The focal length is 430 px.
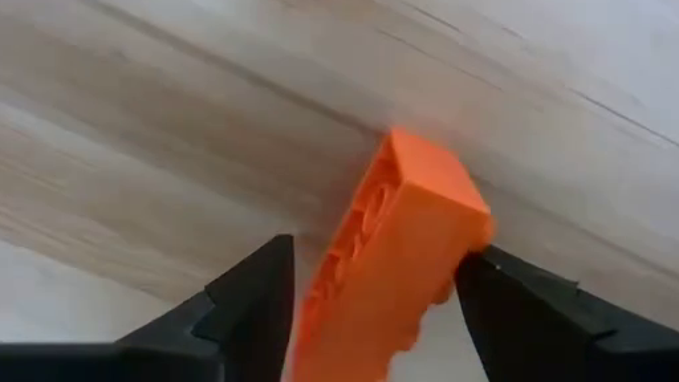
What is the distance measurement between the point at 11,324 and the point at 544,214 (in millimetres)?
174

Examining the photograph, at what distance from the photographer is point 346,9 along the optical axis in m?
0.097

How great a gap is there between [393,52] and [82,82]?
77 mm

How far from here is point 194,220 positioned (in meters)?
0.124

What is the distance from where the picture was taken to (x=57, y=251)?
129 millimetres

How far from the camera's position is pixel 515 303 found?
3.07 inches

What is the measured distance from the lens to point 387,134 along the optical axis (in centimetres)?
11.1

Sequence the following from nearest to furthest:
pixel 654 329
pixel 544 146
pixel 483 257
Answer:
pixel 654 329 < pixel 483 257 < pixel 544 146

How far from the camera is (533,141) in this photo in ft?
0.365

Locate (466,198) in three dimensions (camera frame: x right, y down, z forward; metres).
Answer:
(0.027, 0.002, 0.092)

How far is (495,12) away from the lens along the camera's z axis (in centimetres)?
9.7

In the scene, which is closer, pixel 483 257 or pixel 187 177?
pixel 483 257

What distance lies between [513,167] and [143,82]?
0.098 m

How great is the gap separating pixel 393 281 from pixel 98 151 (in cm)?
8.5

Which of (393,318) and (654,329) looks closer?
(654,329)

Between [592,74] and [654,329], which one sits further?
[592,74]

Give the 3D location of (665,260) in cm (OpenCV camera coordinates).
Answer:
(9.7, 2.1, 12.8)

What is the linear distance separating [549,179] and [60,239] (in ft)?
0.466

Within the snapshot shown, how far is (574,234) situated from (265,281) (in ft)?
0.306

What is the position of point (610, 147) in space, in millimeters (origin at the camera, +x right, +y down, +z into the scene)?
(71, -11, 112)

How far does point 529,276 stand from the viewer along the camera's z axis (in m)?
0.081

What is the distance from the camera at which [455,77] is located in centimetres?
10.4

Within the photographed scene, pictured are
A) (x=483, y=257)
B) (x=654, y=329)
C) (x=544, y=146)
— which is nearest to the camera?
(x=654, y=329)
